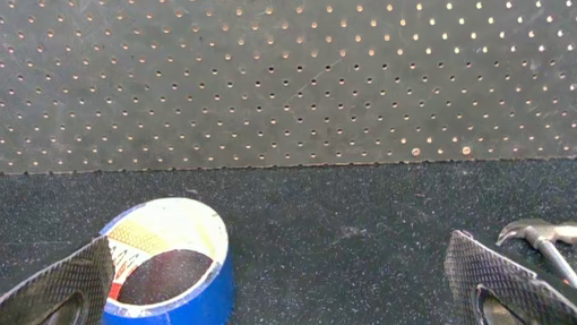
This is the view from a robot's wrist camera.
Should the robot shift its gripper right or left to make more space between the gripper and the tape roll at 170,224?
right
To narrow the gripper's gap from the pegboard at 139,45, is a move to the left or to the right needed?
left
Compared to the pegboard at 139,45, is the tape roll at 170,224 down or up on screen?
down
